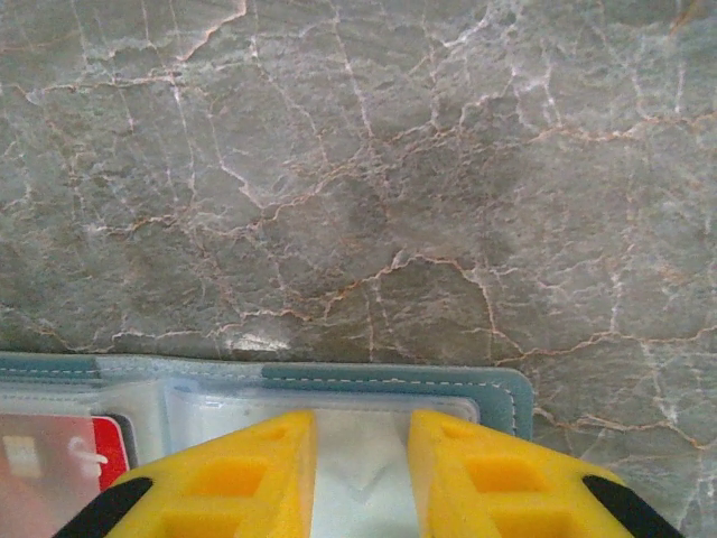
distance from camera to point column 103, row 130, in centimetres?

9.4

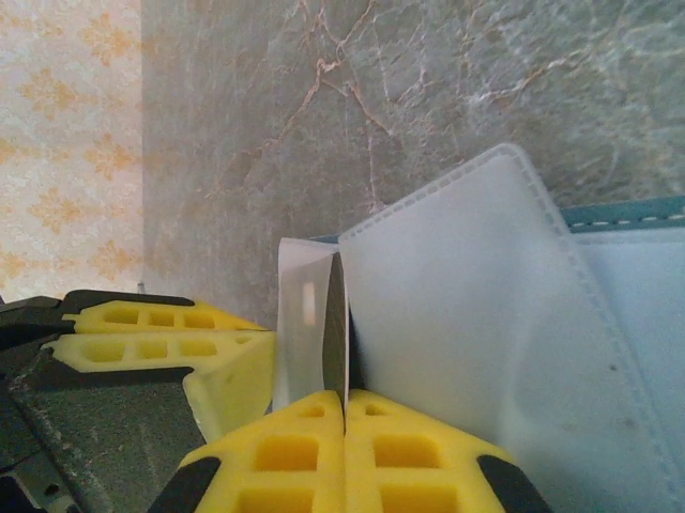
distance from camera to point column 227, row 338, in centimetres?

12.6

